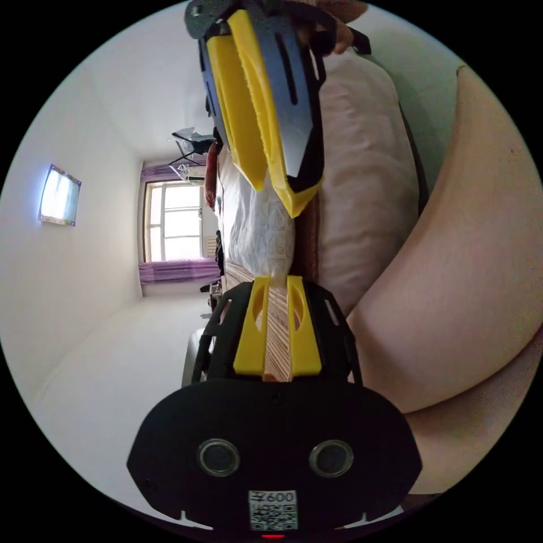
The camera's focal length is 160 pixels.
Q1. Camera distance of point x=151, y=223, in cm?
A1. It's 469.7 cm away.

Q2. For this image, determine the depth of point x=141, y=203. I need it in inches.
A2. 165.2 in.

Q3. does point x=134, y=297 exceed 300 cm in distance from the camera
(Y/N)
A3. Y.

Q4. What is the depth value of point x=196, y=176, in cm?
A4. Estimated at 358.7 cm.

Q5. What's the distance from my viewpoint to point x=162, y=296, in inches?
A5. 188.1 in or so.

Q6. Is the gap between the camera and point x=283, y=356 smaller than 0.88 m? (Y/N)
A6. Y.

